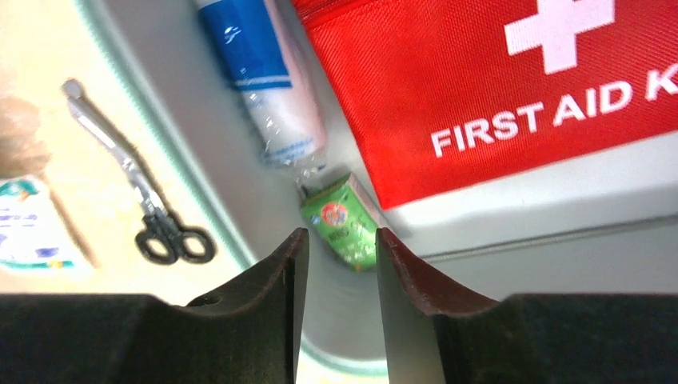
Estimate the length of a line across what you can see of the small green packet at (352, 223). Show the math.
Real size ≈ 3.6 cm
Endpoints: (327, 242), (374, 208)
Apparent size = sqrt((374 - 327)^2 + (242 - 208)^2) = 58 px
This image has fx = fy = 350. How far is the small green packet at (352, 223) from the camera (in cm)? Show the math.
Distance from the camera = focal length * real size / apparent size = 350 * 3.6 / 58 = 21.7 cm
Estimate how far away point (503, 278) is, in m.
0.20
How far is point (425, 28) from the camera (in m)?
0.14
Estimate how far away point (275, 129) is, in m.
0.16
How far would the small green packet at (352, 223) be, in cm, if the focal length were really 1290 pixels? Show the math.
Distance from the camera = focal length * real size / apparent size = 1290 * 3.6 / 58 = 80.1 cm
